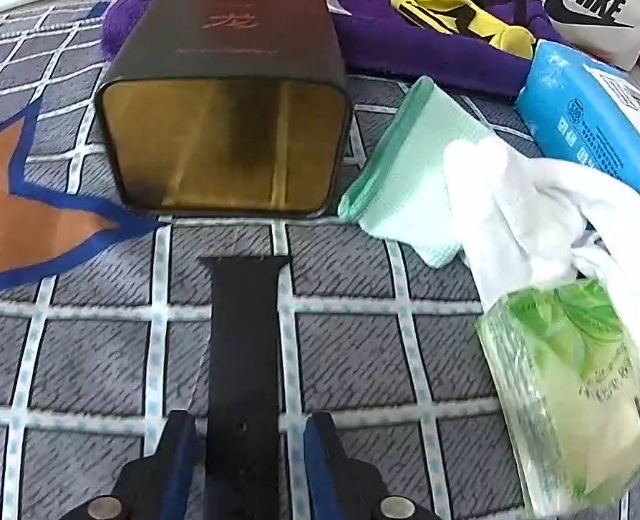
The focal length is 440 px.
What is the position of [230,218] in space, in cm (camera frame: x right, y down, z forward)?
(-3.3, -1.6, 16.5)

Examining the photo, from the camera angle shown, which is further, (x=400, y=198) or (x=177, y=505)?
(x=400, y=198)

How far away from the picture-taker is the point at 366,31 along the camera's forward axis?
0.736 feet

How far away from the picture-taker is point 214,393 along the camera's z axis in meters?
0.122

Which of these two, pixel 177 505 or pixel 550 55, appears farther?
pixel 550 55

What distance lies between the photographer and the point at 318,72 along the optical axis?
12.6cm

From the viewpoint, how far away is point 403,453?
122 mm

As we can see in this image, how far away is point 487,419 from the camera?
0.441ft

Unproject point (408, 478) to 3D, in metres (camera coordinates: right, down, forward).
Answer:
(0.028, 0.064, 0.118)

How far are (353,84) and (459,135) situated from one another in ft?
0.324

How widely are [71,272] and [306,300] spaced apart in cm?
8.5

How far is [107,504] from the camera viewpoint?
66 mm

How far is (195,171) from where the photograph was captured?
149mm

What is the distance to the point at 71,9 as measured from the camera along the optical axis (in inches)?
10.69

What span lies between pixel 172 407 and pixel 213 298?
4.0cm

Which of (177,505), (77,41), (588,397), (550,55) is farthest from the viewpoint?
(77,41)

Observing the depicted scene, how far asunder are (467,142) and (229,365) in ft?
0.359

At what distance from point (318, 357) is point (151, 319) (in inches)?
2.18

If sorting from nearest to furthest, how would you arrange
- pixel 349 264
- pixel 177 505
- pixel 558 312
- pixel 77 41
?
pixel 177 505 → pixel 558 312 → pixel 349 264 → pixel 77 41

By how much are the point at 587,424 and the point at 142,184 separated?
0.560 feet

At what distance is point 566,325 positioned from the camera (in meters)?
0.132

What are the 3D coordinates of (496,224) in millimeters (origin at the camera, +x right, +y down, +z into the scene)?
(62, -13, 145)

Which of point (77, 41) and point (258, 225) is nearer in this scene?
point (258, 225)
